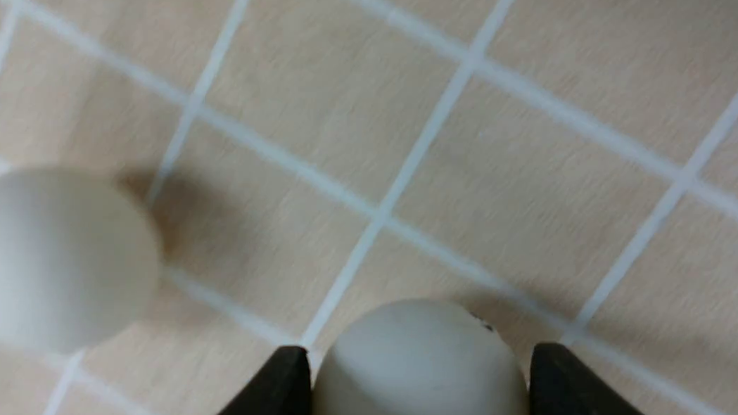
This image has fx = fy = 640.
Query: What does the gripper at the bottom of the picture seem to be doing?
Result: Picking up a white ball
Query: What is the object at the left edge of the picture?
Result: A white ball
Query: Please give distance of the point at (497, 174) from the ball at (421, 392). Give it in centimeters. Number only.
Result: 5.3
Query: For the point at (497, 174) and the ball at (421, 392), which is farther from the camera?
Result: point at (497, 174)
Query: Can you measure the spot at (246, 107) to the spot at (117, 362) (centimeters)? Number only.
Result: 7.1
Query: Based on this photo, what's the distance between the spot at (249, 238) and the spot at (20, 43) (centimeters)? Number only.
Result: 6.8
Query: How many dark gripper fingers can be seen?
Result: Two
